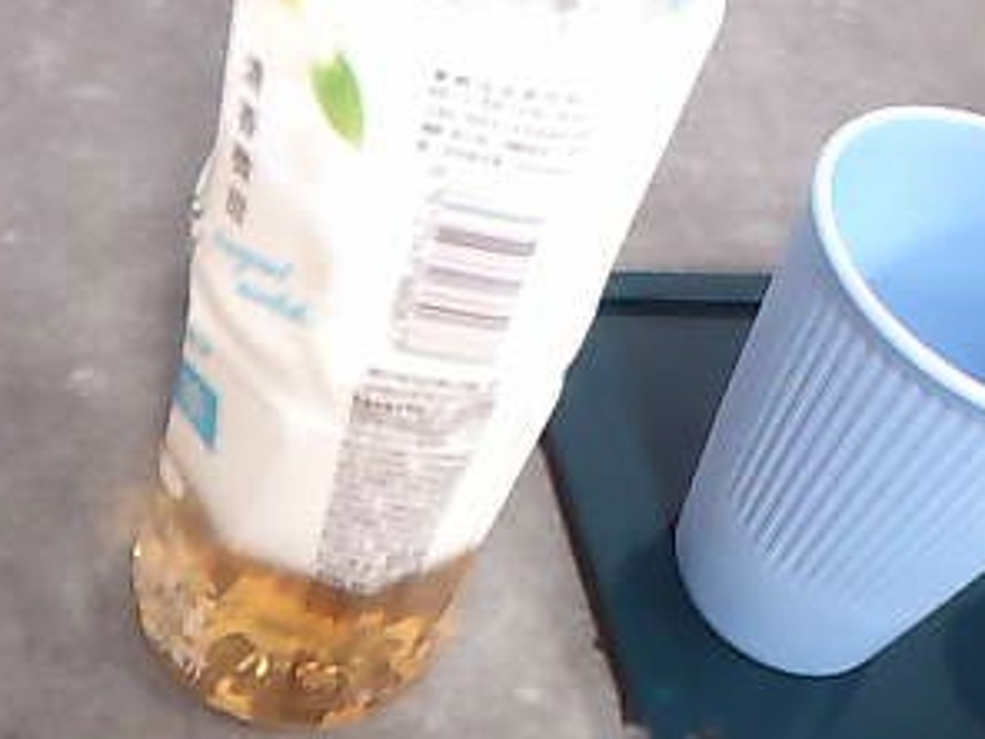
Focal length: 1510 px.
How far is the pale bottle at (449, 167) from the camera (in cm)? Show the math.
Actual span ≈ 6.1 cm
Edges: (217, 128), (641, 201)
Span in the image = √((641 − 217)² + (201 − 128)²) = 430 px
Depth = focal length × actual span ÷ span in the image = 1510 × 6.1 ÷ 430 = 21.4 cm
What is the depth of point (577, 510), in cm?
34.8
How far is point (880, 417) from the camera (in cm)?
27.2
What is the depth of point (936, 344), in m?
0.34
